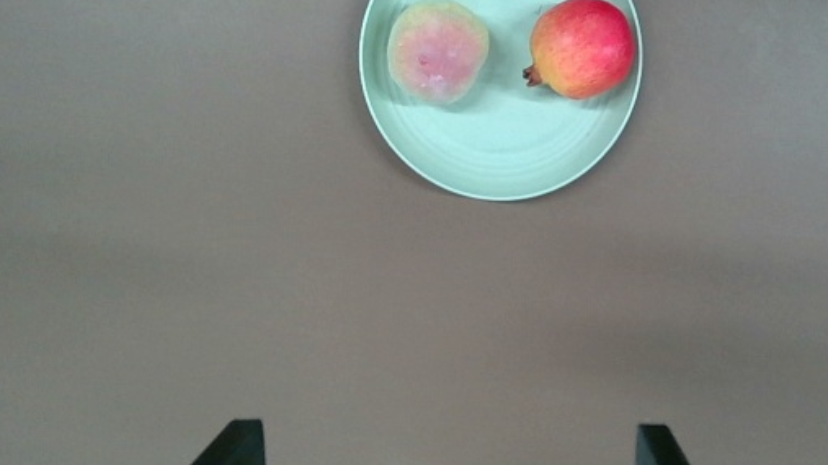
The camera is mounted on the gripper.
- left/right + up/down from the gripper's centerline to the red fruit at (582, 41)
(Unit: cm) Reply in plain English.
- 7.5 centimeters to the right and 14.5 centimeters up should do it.
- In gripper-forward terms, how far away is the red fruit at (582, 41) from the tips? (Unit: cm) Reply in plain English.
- Close to 31.1 centimeters.
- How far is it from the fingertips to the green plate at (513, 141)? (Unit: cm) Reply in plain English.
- About 39.2 centimeters.
